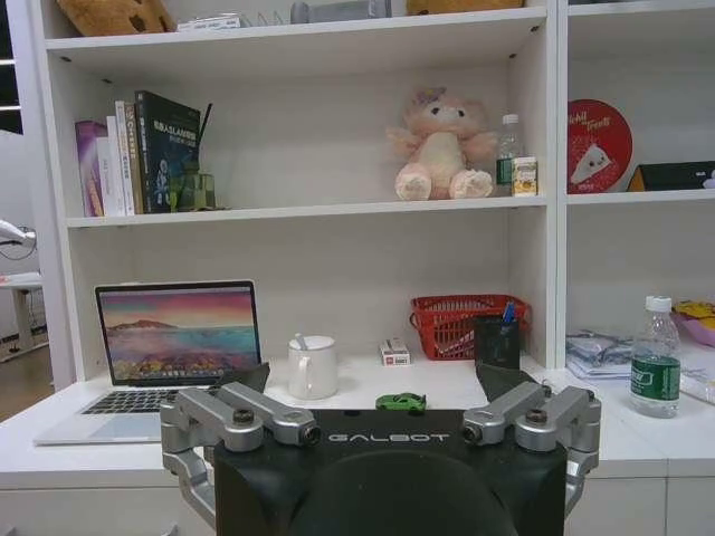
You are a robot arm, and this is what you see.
please estimate depth for pixel (365, 199)
A. 76.7 cm B. 108.9 cm
B
Pixel (543, 441) vs pixel (285, 126): is the first one nearer the camera?
A. No B. Yes
B
I want to know how far pixel (712, 402) is from the camera.
A. 139.7 cm B. 69.3 cm
B
I want to know how far pixel (668, 281) is from the camera.
A. 108.2 cm B. 61.3 cm
A
Which one is deeper in the image, pixel (34, 493) or pixel (331, 126)?
A. pixel (34, 493) B. pixel (331, 126)
B
Could you tell me how far apart pixel (543, 441) and pixel (331, 126) really are?
A. 103.9 cm B. 164.1 cm C. 259.3 cm D. 65.8 cm
A
